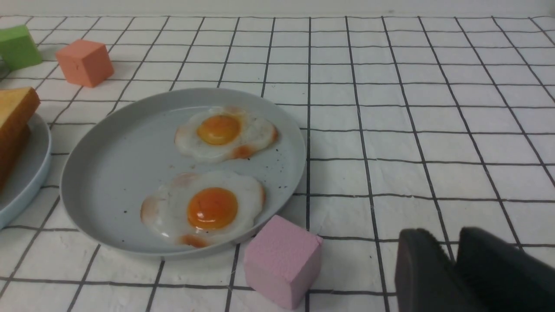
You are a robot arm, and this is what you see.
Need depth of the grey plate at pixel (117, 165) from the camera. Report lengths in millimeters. Roughly 326 millimeters
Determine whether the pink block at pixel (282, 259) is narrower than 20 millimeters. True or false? False
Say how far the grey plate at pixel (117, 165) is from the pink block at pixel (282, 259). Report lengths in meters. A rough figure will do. Roughly 0.18 meters
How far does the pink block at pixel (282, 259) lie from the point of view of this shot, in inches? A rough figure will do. Roughly 9 inches
